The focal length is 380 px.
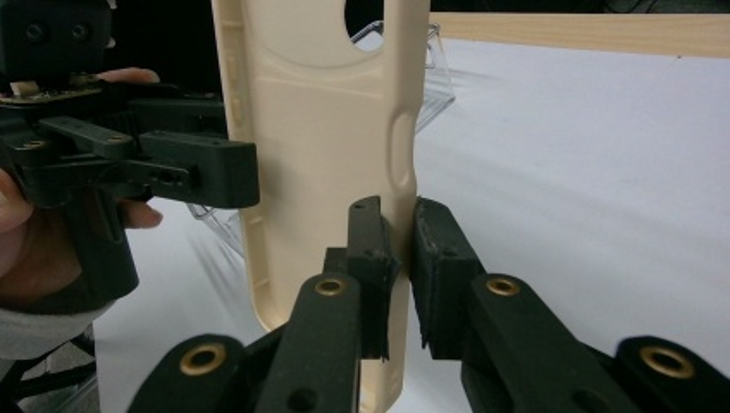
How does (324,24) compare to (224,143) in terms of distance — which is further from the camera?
(224,143)

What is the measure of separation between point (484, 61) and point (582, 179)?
197 millimetres

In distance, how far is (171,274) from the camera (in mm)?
359

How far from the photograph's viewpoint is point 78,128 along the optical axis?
0.432ft

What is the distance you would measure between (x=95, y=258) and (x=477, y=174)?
250 mm

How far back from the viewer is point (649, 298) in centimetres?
18.5

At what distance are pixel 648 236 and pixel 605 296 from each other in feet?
0.149

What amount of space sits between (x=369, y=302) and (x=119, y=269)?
185mm

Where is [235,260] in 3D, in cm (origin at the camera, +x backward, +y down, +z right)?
(-33.3, 4.9, -11.5)

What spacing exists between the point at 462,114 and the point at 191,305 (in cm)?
29.2

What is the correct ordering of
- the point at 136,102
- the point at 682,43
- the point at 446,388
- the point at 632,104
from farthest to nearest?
the point at 682,43, the point at 632,104, the point at 446,388, the point at 136,102

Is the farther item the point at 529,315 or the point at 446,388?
the point at 446,388

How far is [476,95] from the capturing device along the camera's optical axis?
1.168 ft

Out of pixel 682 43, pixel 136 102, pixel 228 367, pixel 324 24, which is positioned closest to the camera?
pixel 228 367

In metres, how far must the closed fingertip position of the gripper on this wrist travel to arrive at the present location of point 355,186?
0.018

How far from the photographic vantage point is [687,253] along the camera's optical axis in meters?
0.191

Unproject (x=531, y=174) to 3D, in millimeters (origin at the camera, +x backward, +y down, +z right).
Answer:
(-266, -22, 119)

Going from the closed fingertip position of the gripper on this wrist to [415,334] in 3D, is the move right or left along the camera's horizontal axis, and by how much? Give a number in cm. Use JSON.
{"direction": "right", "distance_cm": 2.2}

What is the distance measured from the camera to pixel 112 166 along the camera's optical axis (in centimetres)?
12.6

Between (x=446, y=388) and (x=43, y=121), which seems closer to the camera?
(x=43, y=121)

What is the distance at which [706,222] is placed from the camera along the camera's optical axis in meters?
0.197

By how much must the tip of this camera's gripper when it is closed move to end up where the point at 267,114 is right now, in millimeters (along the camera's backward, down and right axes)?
(-26, -40, -45)

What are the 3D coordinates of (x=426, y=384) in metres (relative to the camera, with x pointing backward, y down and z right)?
(-0.200, 0.096, 0.033)

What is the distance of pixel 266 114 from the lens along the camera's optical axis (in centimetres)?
14.0

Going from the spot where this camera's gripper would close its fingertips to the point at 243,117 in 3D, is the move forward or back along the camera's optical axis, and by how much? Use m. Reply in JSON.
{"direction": "forward", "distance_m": 0.035}

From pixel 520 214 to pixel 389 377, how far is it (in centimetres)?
16.9

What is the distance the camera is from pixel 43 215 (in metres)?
0.175
